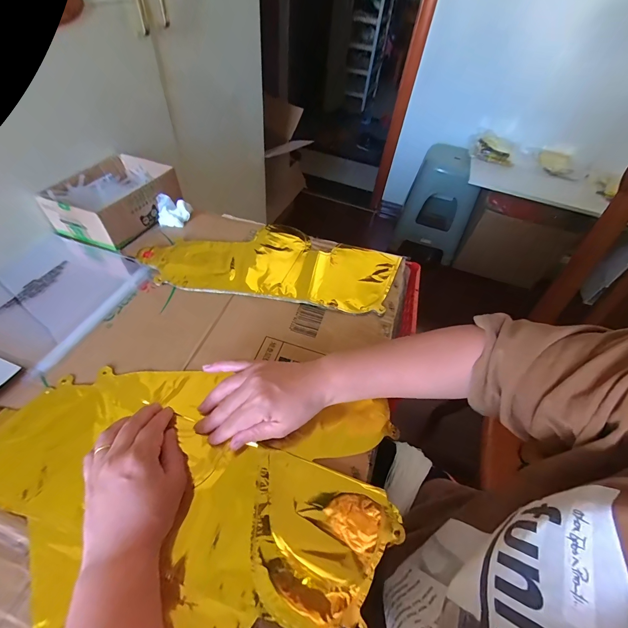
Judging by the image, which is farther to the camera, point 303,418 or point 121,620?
point 303,418

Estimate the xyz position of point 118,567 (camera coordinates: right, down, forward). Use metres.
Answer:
(-0.139, 0.180, 0.217)

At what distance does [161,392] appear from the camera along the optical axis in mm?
362

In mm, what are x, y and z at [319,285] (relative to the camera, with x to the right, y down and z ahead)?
(9, -45, 490)

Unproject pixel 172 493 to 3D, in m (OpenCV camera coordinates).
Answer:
(-0.126, 0.160, 0.271)

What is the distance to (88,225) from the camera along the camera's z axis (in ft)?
1.58

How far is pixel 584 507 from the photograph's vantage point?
18.6 cm

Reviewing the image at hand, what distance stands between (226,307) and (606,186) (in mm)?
2376

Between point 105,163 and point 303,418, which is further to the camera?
point 105,163

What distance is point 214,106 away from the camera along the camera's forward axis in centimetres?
110.3

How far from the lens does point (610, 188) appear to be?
71.14 inches

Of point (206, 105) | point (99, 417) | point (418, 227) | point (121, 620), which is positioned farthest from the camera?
point (418, 227)

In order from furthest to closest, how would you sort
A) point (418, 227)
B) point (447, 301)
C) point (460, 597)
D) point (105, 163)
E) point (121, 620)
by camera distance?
point (418, 227) > point (447, 301) > point (105, 163) > point (460, 597) > point (121, 620)

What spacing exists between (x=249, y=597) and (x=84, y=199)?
23.74 inches

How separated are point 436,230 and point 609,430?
6.335ft

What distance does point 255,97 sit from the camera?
104.0 centimetres

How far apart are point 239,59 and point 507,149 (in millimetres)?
1543

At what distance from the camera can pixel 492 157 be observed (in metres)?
1.68

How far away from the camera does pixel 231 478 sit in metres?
0.31

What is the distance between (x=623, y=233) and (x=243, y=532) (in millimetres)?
889

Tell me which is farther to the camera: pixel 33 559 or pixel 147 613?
pixel 33 559

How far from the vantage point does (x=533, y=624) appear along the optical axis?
18.0 cm

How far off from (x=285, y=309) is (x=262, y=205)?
1.11 metres
